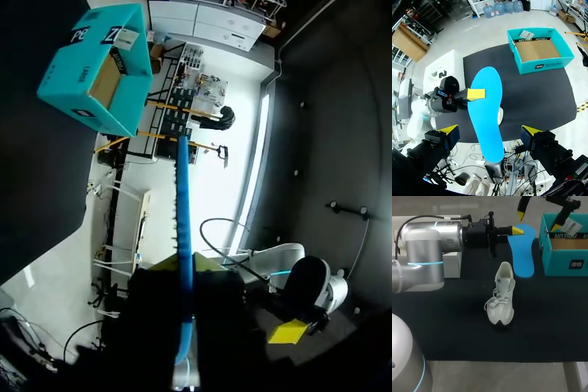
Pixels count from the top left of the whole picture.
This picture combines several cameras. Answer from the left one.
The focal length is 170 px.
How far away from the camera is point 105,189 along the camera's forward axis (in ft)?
8.41

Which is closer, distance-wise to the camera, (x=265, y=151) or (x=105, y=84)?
(x=105, y=84)

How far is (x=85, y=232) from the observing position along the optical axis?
2.04 meters

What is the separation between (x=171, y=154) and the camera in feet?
8.74

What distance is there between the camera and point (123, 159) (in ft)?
9.50

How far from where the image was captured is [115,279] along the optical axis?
308.6cm

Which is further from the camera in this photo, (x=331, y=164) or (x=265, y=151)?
(x=265, y=151)

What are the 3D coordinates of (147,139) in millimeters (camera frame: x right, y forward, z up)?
(-878, 2928, 1035)

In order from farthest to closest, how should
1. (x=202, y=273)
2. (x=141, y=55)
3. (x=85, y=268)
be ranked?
(x=85, y=268)
(x=141, y=55)
(x=202, y=273)

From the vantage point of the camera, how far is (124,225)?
3.11m

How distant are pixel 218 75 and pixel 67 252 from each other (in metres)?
4.00

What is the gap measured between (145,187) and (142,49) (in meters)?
2.76

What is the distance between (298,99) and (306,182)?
6.223ft

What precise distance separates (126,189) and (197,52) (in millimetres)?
2974

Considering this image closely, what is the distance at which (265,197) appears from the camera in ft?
10.73

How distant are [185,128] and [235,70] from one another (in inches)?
73.87

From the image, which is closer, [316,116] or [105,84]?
[105,84]

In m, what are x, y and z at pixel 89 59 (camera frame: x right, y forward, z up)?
(-0.196, 0.197, 0.258)

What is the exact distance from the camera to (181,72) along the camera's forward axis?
2464mm

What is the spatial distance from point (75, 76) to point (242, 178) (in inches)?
124.85

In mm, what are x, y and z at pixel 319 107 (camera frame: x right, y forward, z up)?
(2396, 2343, 1663)

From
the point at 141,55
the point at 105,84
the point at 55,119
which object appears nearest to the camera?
the point at 55,119

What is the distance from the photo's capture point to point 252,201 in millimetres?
2969
